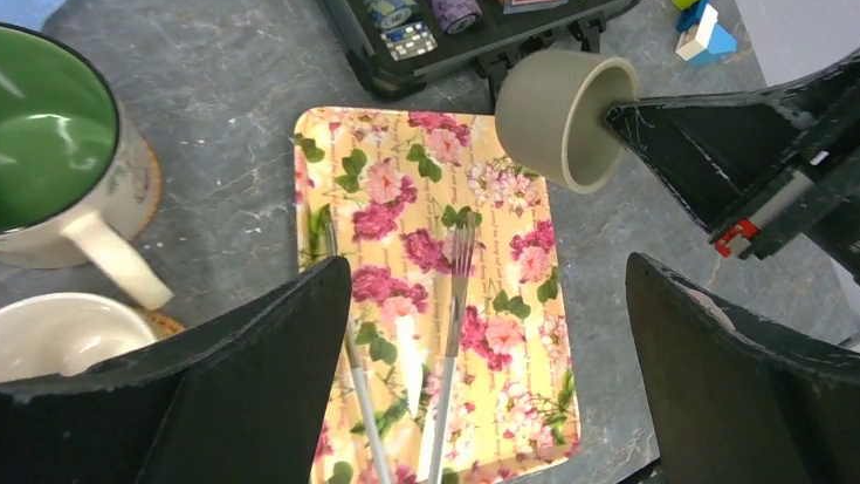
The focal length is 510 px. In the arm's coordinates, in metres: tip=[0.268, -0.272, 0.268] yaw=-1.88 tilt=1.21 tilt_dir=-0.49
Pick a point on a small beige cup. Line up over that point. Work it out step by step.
Small beige cup: pixel (562, 86)
Where the gripper would land: (340, 322)
Offset right in the image ≈ 0.051 m
Offset up in the image ≈ 0.089 m
Image right, in the arm's axes = (cos(yaw), sin(yaw)) = (cos(-1.88), sin(-1.88)) = (-0.304, -0.953)
Image up, in the arm's axes = (-sin(yaw), cos(yaw)) = (0.953, -0.304)
Move = offset right × image right + offset up × image up = 0.051 × (-0.304, -0.953) + 0.089 × (0.953, -0.304) = (0.069, -0.076) m
New position = tip + move = (0.268, -0.272) + (0.069, -0.076) = (0.337, -0.348) m
Length of the move = √(0.069² + (-0.076)²) = 0.103 m
Lined up to begin with (within 0.02 m)? 0.103 ≥ 0.02, so no
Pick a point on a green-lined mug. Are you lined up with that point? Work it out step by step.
Green-lined mug: pixel (73, 164)
Where the gripper would land: (340, 322)
Offset right in the image ≈ -0.173 m
Offset up in the image ≈ 0.091 m
Image right, in the arm's axes = (cos(yaw), sin(yaw)) = (cos(-1.88), sin(-1.88)) = (-0.304, -0.953)
Image up, in the arm's axes = (-sin(yaw), cos(yaw)) = (0.953, -0.304)
Move = offset right × image right + offset up × image up = -0.173 × (-0.304, -0.953) + 0.091 × (0.953, -0.304) = (0.139, 0.137) m
New position = tip + move = (0.268, -0.272) + (0.139, 0.137) = (0.407, -0.135) m
Length of the move = √(0.139² + 0.137²) = 0.195 m
Lined up (within 0.02 m)? 0.195 ≥ 0.02, so no
